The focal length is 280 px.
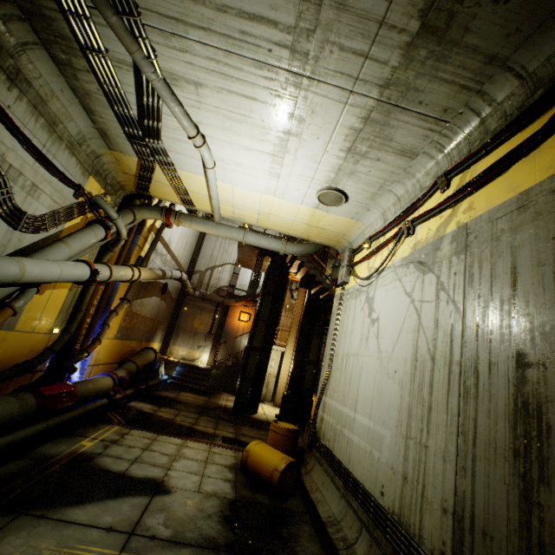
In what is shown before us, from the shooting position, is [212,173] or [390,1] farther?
[212,173]

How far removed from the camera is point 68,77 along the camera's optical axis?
5.65m

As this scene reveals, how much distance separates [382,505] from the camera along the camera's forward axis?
4.44 meters

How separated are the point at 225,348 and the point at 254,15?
1913cm

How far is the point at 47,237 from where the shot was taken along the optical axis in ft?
22.6

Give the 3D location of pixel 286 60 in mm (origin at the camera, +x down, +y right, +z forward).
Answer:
(-3391, 142, 4332)

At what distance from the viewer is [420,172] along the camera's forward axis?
18.9ft

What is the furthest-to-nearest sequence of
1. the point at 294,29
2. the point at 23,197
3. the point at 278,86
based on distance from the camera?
the point at 23,197 → the point at 278,86 → the point at 294,29

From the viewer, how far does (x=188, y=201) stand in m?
9.29

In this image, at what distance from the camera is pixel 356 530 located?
4.89 m

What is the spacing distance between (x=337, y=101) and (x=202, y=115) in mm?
2814

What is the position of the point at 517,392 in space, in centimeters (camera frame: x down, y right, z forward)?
(118, 246, 285)

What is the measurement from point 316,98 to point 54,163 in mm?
6178

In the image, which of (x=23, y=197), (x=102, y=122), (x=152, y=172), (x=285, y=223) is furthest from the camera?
(x=285, y=223)

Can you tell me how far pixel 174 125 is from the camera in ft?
20.5

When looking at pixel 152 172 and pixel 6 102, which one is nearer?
pixel 6 102

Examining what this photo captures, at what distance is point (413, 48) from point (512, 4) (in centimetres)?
104

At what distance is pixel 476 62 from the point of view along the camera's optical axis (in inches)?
149

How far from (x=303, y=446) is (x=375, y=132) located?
33.6 ft

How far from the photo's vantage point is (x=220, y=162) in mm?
7137

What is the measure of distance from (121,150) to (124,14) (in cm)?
409

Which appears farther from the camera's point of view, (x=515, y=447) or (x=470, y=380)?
(x=470, y=380)

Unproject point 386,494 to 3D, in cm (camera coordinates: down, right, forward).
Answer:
(346, 173, 442)
